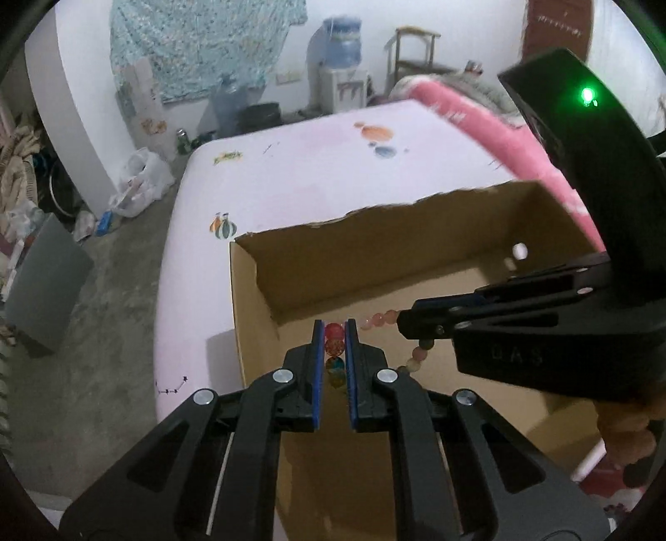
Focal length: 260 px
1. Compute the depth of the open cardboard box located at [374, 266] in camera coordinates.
21.1 cm
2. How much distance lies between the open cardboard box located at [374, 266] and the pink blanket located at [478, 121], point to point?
46.1 cm
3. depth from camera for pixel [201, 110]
134.0 cm
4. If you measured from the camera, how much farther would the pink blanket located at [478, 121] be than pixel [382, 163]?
6.6 cm
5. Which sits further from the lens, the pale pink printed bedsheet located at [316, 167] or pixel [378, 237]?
the pale pink printed bedsheet located at [316, 167]
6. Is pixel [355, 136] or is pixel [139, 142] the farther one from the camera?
pixel [139, 142]
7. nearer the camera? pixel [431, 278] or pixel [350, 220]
pixel [350, 220]
